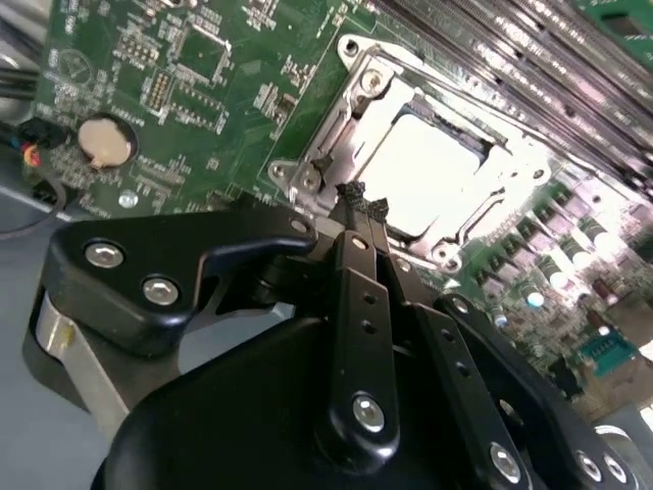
> How far off is the spot at (119, 130) from whoever took this picture? Give it in cm. A rough figure will do. Leave out the unit.
16
> At what distance from the camera does the spot at (502, 275) appear? Give it in cm. A rough figure will do. Leave out the unit.
19
> Is the distance from the camera to the spot at (561, 219) greater than the distance to the spot at (256, 28)? Yes or no?
Yes.
> depth from camera for the spot at (174, 109)
Give it in cm. A rough figure will do. Leave out the unit.
16
